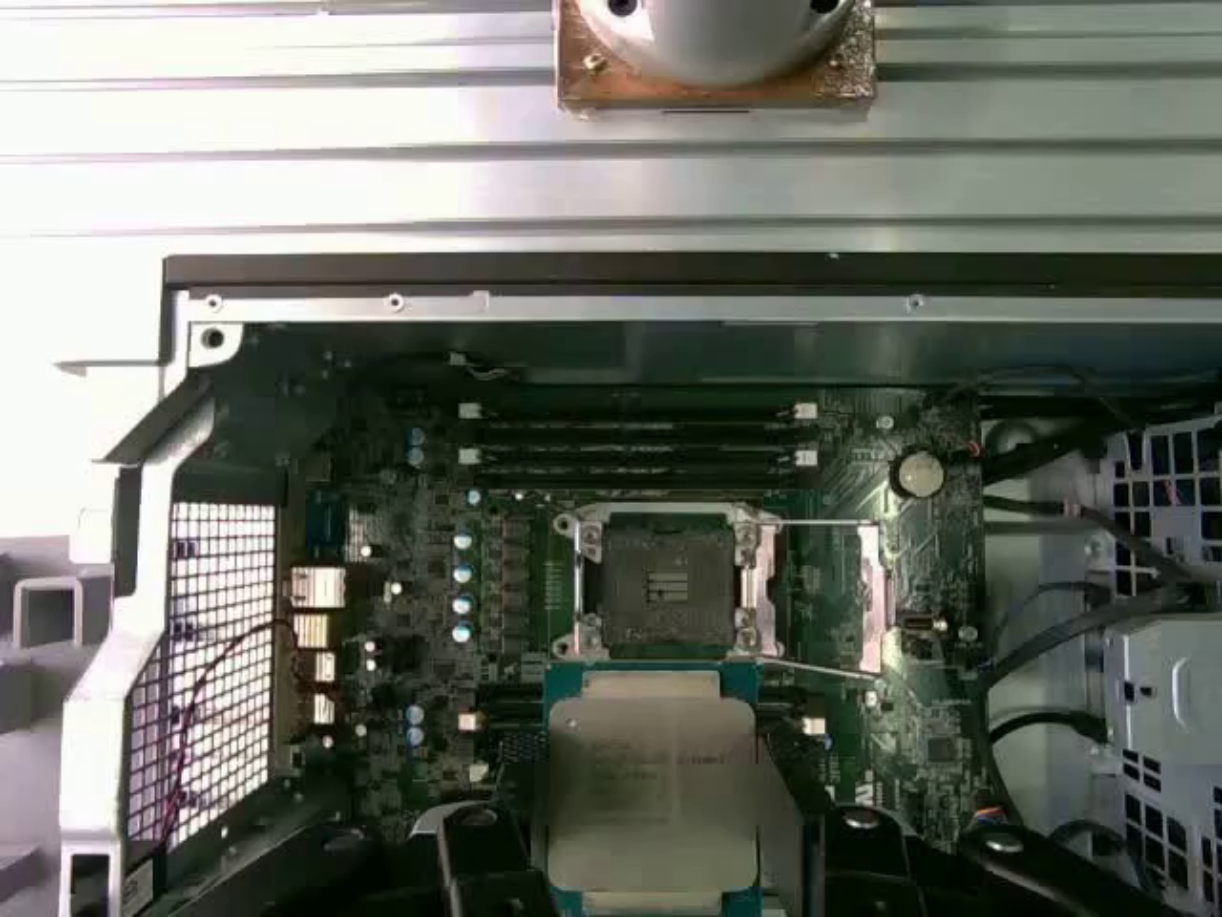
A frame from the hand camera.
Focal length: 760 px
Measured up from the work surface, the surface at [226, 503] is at 89 millimetres.
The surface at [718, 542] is 16 millimetres above the work surface.
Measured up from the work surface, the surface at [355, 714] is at 16 millimetres.
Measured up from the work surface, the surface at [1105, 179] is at 0 millimetres.
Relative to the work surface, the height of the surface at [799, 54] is 19 millimetres.
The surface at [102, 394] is 160 millimetres above the work surface.
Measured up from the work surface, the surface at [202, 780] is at 96 millimetres.
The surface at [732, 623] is 17 millimetres above the work surface.
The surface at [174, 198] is 0 millimetres above the work surface.
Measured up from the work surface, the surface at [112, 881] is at 158 millimetres.
